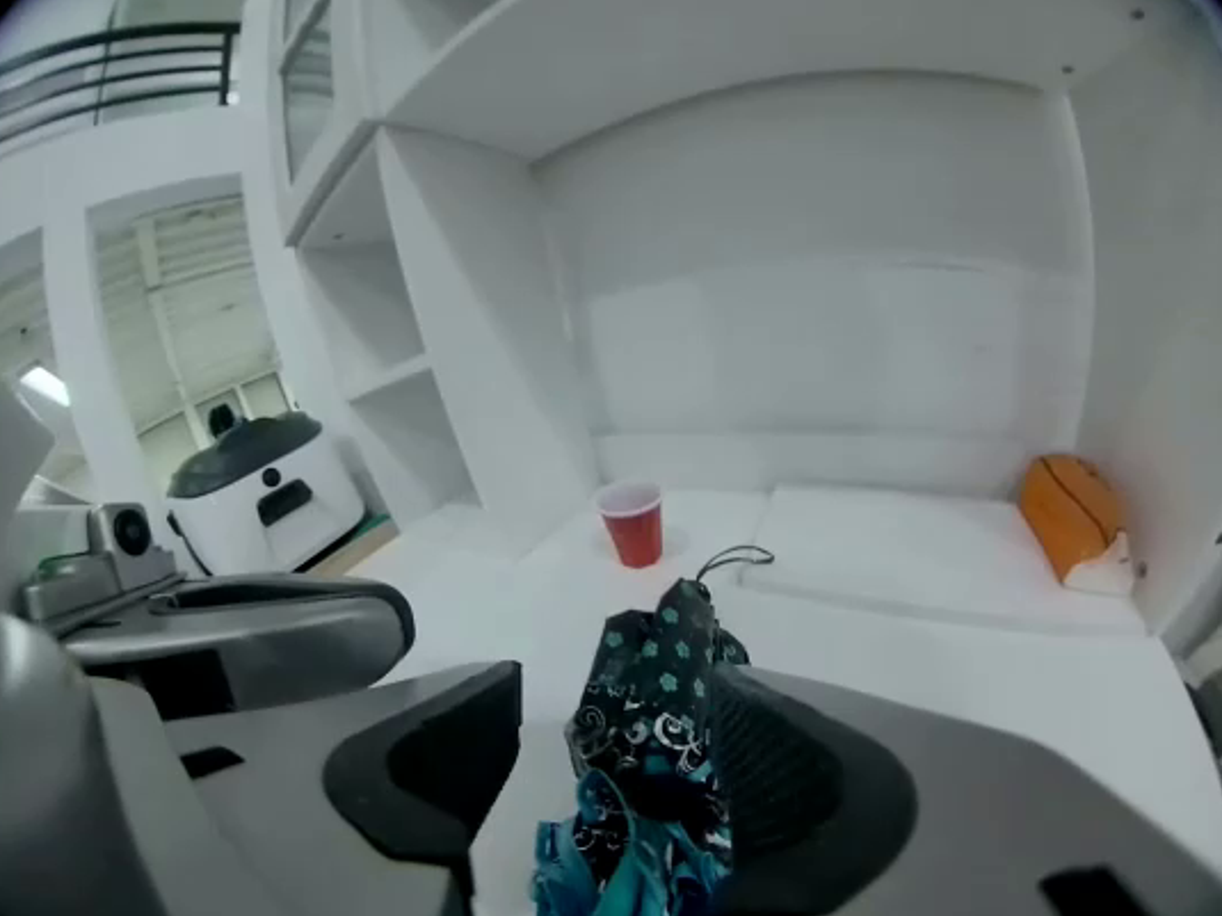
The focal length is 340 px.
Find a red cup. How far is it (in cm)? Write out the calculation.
Location: (633, 547)
Edges: (629, 483), (629, 565)
Span in pixels = 565 − 483 = 82 px
True span ≈ 9.3 cm
Distance = focal length × true span ÷ span in pixels = 340 × 9.3 ÷ 82 = 38.6 cm
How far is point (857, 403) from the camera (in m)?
0.378
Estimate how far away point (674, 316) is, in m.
0.441
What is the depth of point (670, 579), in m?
0.361
